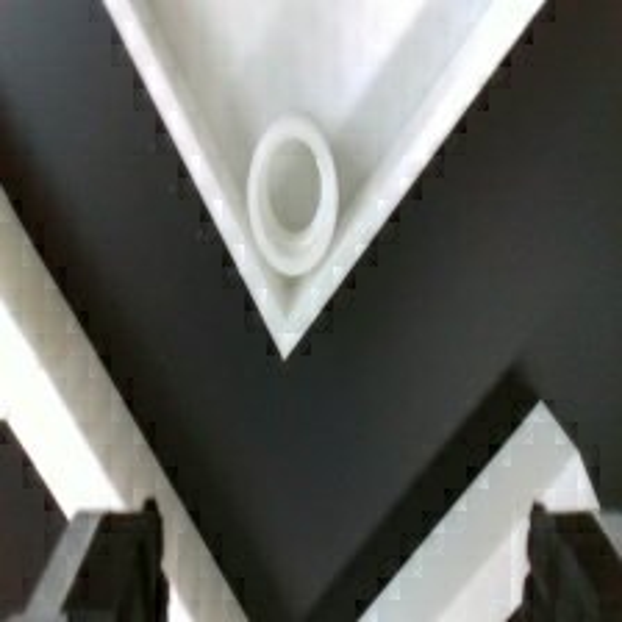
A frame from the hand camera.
Q: Would the tray at 390,112 be more than 100 millimeters from the camera in this shot?
A: yes
Q: How far does the camera sit from the round socket at 295,195?
A: 186 millimeters
Q: How far does the camera sit from the point at 329,195?
A: 166 millimeters
Q: The point at 523,295 is how far from the camera?
A: 199 millimeters
